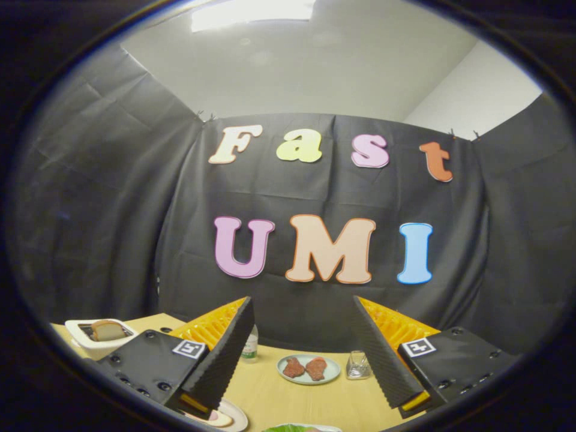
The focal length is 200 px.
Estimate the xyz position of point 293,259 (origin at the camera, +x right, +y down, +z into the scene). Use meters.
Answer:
(0.021, 0.204, 0.790)

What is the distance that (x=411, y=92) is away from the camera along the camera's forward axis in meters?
1.52

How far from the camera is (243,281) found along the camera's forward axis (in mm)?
800

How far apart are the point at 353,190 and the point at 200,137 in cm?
109.0

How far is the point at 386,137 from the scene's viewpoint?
91.5 centimetres

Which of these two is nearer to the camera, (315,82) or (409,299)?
(409,299)

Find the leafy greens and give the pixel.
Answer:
(294, 428)

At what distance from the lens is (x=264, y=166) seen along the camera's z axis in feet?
3.18

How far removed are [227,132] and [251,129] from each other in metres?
0.17

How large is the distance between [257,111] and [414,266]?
2497 millimetres

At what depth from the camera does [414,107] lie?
68.24 inches

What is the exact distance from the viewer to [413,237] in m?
0.72

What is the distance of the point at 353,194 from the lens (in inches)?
32.73

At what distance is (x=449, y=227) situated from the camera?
27.36 inches

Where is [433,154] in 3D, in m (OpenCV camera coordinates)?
(0.794, -0.410, 0.824)

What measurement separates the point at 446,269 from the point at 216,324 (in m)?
0.94

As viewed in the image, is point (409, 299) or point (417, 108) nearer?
point (409, 299)
